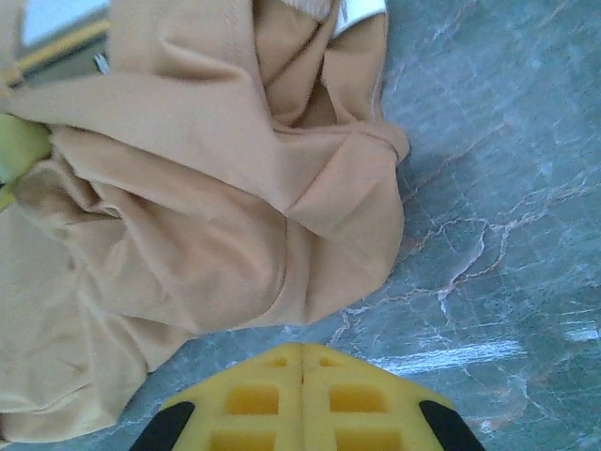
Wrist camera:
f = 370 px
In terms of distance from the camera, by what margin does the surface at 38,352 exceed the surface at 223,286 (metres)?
0.10 meters
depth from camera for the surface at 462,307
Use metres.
0.17 meters
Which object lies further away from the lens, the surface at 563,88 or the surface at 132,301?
the surface at 132,301
